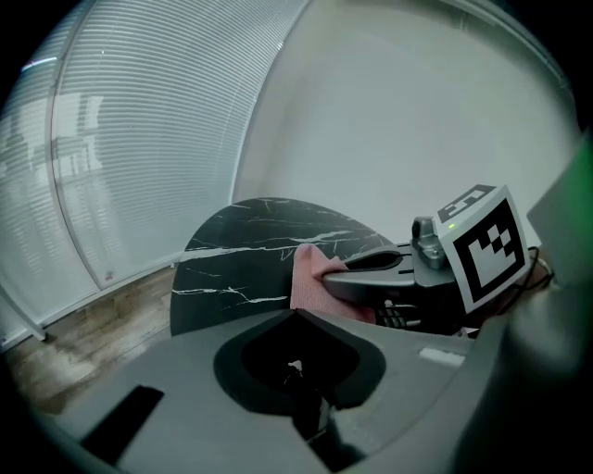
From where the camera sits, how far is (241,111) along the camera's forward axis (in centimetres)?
67.9

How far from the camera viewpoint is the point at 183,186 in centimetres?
68.1

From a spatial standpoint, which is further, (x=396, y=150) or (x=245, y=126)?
(x=245, y=126)

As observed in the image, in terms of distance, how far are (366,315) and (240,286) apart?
6.48 inches

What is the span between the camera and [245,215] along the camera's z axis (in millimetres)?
310

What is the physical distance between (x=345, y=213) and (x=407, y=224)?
1.367 ft

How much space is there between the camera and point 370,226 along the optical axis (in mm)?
877

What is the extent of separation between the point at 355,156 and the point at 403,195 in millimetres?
394

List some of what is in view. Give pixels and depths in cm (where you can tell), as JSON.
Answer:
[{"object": "cloth", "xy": [305, 275], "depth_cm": 17.5}, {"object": "keyboard", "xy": [397, 318]}]

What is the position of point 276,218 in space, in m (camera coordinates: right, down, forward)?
(-0.051, -0.050, 0.355)

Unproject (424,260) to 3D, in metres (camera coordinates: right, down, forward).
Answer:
(0.119, 0.022, 0.102)

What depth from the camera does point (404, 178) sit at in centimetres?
69.1

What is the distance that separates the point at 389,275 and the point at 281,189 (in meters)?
1.133

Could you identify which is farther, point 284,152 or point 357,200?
point 284,152

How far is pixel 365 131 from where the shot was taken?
719mm

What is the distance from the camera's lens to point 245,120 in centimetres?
73.9

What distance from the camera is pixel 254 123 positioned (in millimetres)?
789
